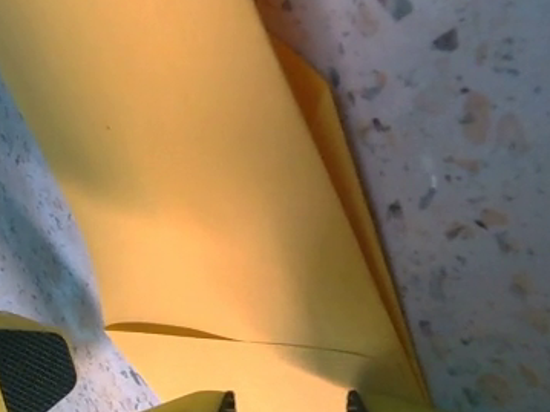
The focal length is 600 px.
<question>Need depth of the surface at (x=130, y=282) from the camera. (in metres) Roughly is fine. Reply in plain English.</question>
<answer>Around 0.14 m.</answer>
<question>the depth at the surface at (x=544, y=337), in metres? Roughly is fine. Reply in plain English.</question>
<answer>0.07 m from the camera.</answer>
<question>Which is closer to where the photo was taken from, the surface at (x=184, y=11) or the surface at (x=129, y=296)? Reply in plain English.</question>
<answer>Should be the surface at (x=184, y=11).</answer>
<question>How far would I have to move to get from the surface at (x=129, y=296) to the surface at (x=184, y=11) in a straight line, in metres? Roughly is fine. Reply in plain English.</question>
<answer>It comes to 0.07 m.</answer>
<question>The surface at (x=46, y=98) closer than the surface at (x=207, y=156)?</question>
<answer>No</answer>
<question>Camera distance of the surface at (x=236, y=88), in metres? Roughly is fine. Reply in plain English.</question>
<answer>The surface at (x=236, y=88) sits about 0.09 m away.</answer>
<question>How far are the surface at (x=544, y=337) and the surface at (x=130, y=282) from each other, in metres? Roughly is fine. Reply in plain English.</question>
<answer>Around 0.09 m, point to point.</answer>
